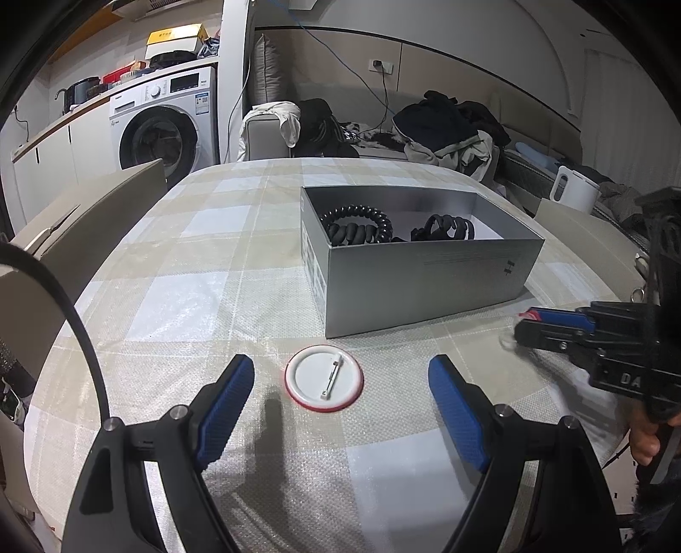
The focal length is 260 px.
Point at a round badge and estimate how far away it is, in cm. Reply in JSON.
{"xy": [322, 377], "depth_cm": 13.7}
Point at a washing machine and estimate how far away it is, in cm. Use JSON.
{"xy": [164, 118], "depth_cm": 81.0}
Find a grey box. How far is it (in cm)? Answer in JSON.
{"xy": [367, 286], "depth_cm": 14.0}
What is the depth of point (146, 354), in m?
0.134
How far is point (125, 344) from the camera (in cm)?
13.6
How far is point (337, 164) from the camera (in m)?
0.515
